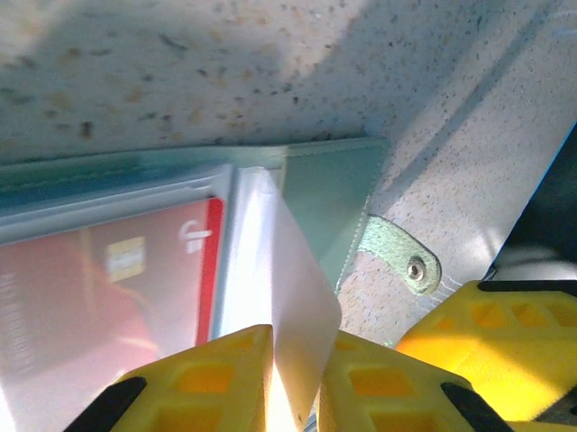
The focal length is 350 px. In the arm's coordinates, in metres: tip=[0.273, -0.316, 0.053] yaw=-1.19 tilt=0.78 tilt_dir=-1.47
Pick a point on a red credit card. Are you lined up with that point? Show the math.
Red credit card: at (103, 299)
Spot straight below the gripper: (224, 278)
Gap right in the picture ≈ -0.033 m
Gap up in the picture ≈ 0.017 m (as if seen from straight overhead; perspective puts the point's pixel below the landing spot)
Picture right, in the arm's axes = (cos(yaw), sin(yaw)) = (cos(-1.19), sin(-1.19)) = (0.372, -0.928)
Picture up, in the arm's axes = (-sin(yaw), cos(yaw)) = (0.928, 0.372)
Move = gap right * picture right + gap up * picture up = -0.033 * (0.372, -0.928) + 0.017 * (0.928, 0.372) = (0.004, 0.037) m
Target = tip + move = (0.273, -0.316) + (0.004, 0.037) = (0.277, -0.279) m
Length of the move = sqrt(0.004^2 + 0.037^2) = 0.037 m
Lined up (within 0.02 m)? 0.037 >= 0.02, so no
